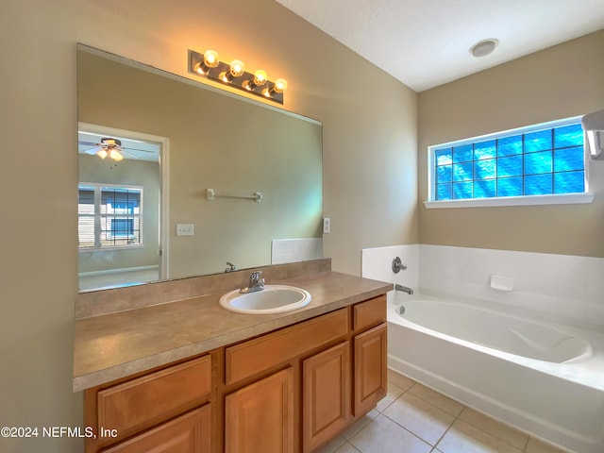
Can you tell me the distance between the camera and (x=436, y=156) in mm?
2895

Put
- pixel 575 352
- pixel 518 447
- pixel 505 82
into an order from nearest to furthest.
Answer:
pixel 518 447 < pixel 575 352 < pixel 505 82

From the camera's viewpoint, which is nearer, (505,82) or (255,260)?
(255,260)

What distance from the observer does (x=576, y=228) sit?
6.67ft

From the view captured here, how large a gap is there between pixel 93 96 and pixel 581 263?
327cm

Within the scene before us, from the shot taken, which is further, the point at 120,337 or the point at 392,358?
the point at 392,358

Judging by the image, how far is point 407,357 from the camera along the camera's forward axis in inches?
82.8

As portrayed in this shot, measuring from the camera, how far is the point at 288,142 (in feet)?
5.90

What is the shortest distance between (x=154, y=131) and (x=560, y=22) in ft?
9.04

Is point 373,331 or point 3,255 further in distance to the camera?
point 373,331

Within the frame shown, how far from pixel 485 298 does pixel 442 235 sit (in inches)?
27.7

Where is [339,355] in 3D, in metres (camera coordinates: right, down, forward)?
(0.19, 0.65, 1.32)

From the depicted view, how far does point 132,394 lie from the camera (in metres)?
0.75

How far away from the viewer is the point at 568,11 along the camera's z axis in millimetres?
1727

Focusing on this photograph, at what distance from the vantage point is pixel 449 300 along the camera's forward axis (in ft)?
8.80

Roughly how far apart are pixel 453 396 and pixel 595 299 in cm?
131

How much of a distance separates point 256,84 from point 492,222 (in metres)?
2.37

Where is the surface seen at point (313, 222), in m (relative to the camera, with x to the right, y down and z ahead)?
(0.09, -0.03, 1.92)

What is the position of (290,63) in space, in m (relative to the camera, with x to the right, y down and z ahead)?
(-0.08, -1.09, 1.75)

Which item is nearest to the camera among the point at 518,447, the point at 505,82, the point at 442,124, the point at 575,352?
the point at 518,447

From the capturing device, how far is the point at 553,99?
2.11 metres

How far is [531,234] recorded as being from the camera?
2230mm

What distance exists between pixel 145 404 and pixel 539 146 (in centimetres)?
317
